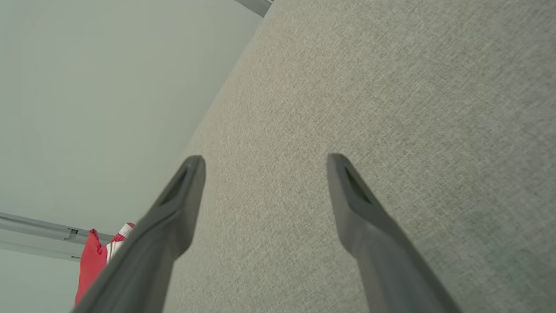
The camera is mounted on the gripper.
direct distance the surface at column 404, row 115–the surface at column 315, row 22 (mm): 143
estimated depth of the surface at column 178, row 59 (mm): 743
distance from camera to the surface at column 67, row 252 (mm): 974
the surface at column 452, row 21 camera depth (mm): 160
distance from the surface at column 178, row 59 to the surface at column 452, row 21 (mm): 698
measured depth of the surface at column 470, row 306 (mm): 130
